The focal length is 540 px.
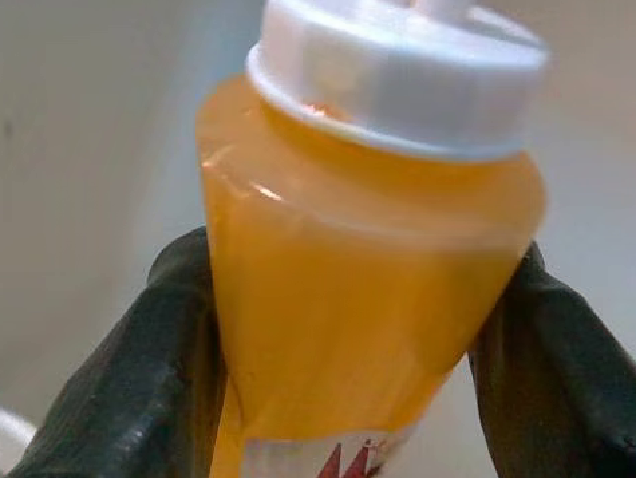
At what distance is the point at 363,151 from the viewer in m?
0.061

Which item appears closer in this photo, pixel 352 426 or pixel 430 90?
pixel 430 90

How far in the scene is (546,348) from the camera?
6.5 cm

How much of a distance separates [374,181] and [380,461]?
0.052 m

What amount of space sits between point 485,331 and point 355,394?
0.021m

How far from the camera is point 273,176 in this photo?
0.061m

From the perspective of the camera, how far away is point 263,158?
0.202 ft

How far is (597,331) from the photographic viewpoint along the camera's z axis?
6.6 centimetres

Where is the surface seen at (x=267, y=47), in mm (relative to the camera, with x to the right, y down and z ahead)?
(-6, -22, 62)

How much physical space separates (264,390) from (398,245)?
31mm

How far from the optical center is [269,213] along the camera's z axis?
6.0 cm

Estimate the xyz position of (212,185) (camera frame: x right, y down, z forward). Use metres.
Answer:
(-0.013, -0.006, 0.064)

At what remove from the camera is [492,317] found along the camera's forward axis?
0.256 feet

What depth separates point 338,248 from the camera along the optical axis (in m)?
0.060

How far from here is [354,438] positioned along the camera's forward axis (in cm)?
8.3

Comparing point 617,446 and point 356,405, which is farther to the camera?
point 356,405

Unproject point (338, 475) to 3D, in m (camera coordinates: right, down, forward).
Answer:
(0.003, 0.038, 0.088)

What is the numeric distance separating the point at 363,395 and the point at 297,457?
0.055ft

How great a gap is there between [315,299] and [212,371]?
0.060 feet
